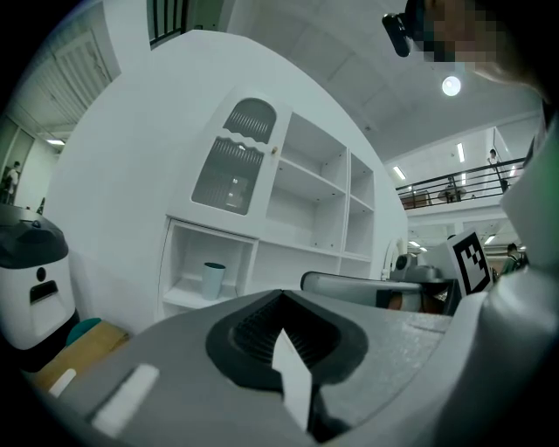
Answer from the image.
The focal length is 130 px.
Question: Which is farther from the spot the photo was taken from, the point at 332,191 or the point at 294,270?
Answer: The point at 294,270

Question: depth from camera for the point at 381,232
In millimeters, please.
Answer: About 1161 millimetres

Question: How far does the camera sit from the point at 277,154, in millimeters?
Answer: About 465 millimetres

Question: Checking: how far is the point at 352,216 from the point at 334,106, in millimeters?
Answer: About 1257 millimetres

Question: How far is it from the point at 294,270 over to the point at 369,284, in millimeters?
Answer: About 701 millimetres

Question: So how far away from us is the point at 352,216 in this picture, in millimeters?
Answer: About 860 millimetres

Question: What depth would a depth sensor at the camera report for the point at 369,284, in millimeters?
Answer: About 90 millimetres

